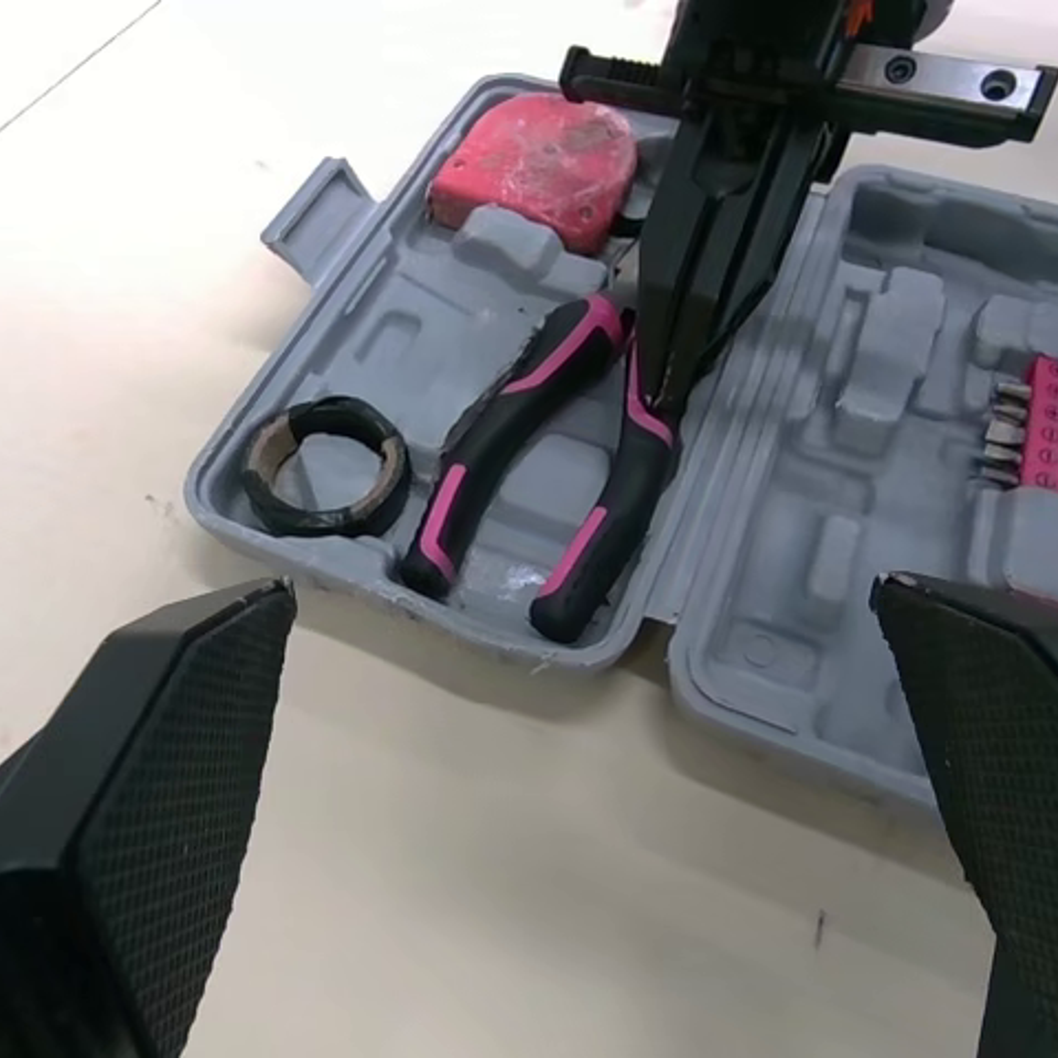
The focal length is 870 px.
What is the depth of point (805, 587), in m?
0.209
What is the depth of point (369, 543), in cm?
22.1
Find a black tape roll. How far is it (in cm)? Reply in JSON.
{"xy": [329, 463], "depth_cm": 24.0}
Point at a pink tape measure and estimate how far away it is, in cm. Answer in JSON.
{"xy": [538, 159], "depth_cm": 28.5}
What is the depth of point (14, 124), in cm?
35.4
